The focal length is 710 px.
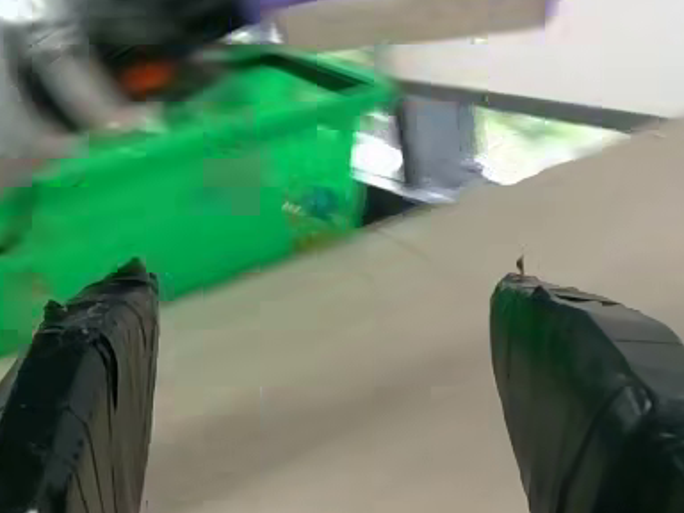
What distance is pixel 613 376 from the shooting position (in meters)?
0.072

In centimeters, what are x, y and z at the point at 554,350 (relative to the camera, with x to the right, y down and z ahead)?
(2.4, 1.1, 8.3)

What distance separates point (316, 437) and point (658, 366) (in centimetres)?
30.2

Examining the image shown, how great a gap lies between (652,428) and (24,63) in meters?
0.247

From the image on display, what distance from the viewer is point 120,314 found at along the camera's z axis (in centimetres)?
7.6

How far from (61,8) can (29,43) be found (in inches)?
0.70

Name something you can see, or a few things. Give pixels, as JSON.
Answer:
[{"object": "basket", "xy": [209, 191]}]

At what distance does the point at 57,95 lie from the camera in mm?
250

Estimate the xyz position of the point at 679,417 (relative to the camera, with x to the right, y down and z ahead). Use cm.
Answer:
(3.0, 1.4, 6.7)

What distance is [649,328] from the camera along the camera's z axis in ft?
0.266

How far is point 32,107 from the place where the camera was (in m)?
0.252

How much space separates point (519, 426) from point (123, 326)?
0.052 meters

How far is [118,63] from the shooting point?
9.94 inches

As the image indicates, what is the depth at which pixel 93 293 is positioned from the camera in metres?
0.086

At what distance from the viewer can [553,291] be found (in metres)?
0.093
